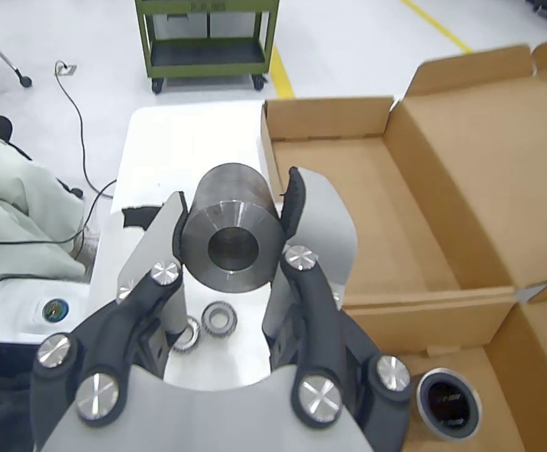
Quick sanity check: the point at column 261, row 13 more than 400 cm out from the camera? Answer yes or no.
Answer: no
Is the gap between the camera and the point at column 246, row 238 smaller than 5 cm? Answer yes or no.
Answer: no
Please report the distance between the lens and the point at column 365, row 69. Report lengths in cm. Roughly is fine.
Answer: 176 cm or so.
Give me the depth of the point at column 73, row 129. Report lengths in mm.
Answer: Estimated at 1240 mm.
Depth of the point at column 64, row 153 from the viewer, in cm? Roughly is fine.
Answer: Looks like 116 cm.
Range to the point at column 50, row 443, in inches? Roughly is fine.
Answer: The camera is 2 in from the point at column 50, row 443.
